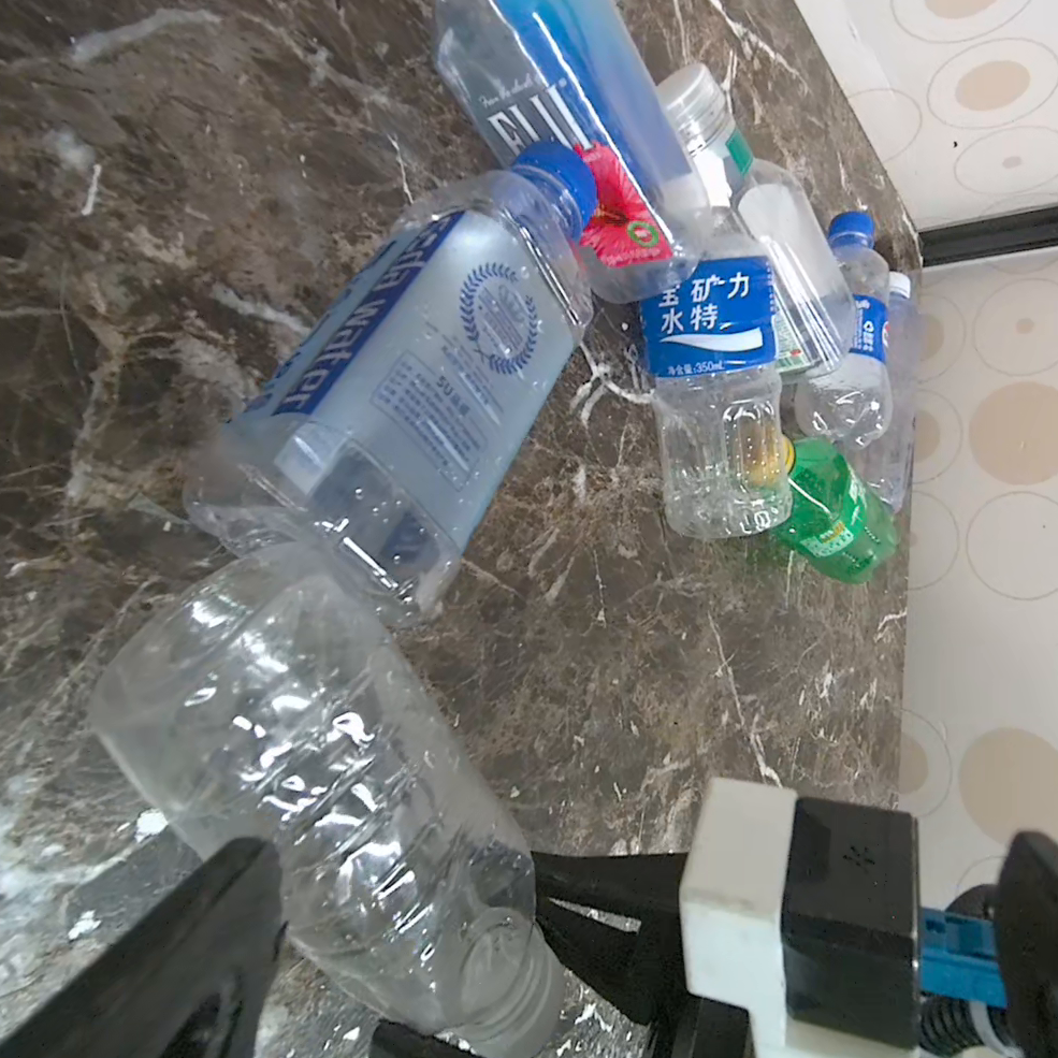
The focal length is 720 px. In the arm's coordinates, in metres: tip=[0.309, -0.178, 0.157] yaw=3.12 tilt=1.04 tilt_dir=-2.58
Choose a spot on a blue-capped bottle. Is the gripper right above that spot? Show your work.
Blue-capped bottle: pixel (537, 58)
Spot straight below the gripper: (274, 748)
Offset right in the image: about 0.100 m
Offset up in the image: about 0.182 m
Image right, in the arm's axes = (cos(yaw), sin(yaw)) = (cos(3.12), sin(3.12)) = (-1.000, 0.022)
Image up, in the arm's axes = (-sin(yaw), cos(yaw)) = (-0.022, -1.000)
Move = offset right * image right + offset up * image up = 0.100 * (-1.000, 0.022) + 0.182 * (-0.022, -1.000) = (-0.104, -0.180) m
Target = tip + move = (0.309, -0.178) + (-0.104, -0.180) = (0.205, -0.358) m
Distance to move = sqrt((-0.104)^2 + (-0.180)^2) = 0.208 m
Lined up (within 0.02 m)? 0.208 >= 0.02, so no
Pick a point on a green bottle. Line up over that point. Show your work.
Green bottle: pixel (838, 529)
Spot straight below the gripper: (274, 748)
Offset right in the image: about 0.338 m
Offset up in the image: about 0.024 m
Image right, in the arm's axes = (cos(yaw), sin(yaw)) = (cos(3.12), sin(3.12)) = (-1.000, 0.022)
Image up, in the arm's axes = (-sin(yaw), cos(yaw)) = (-0.022, -1.000)
Move = offset right * image right + offset up * image up = 0.338 * (-1.000, 0.022) + 0.024 * (-0.022, -1.000) = (-0.339, -0.017) m
Target = tip + move = (0.309, -0.178) + (-0.339, -0.017) = (-0.030, -0.195) m
Distance to move = sqrt((-0.339)^2 + (-0.017)^2) = 0.339 m
Lined up before the move (within 0.02 m)? 0.339 >= 0.02, so no
